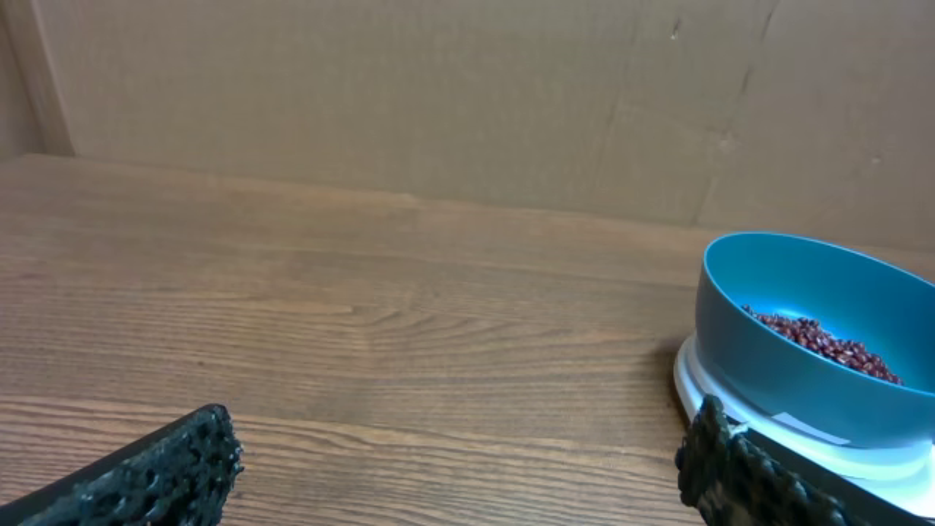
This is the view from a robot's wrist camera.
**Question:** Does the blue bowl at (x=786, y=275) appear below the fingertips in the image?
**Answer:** No.

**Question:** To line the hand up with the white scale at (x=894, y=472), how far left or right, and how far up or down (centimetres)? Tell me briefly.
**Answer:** Approximately 24.2 cm to the right and 15.2 cm down.

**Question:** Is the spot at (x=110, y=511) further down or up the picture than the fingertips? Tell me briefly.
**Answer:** The spot at (x=110, y=511) is further down in the picture.

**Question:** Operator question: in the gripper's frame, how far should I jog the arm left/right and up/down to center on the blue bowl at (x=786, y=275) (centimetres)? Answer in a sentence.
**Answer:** The sideways and vertical offset from the gripper's axis to the blue bowl at (x=786, y=275) is 24.6 cm to the right and 9.6 cm down.

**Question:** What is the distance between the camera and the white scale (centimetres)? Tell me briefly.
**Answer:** 26.7 cm.

